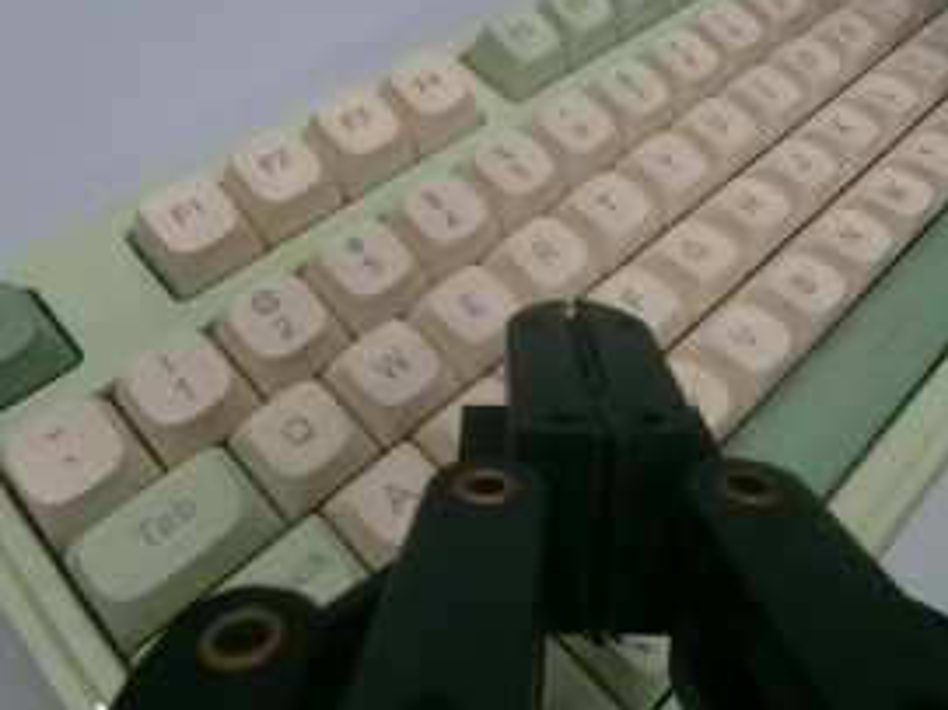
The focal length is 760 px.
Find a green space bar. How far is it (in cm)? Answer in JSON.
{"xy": [827, 410], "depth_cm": 13.3}
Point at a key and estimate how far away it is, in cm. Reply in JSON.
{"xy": [197, 522], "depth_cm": 11.1}
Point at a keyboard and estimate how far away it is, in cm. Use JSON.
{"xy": [743, 141], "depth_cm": 16.9}
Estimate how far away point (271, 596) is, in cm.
6.0
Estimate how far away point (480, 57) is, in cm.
17.7
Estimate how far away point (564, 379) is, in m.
0.08
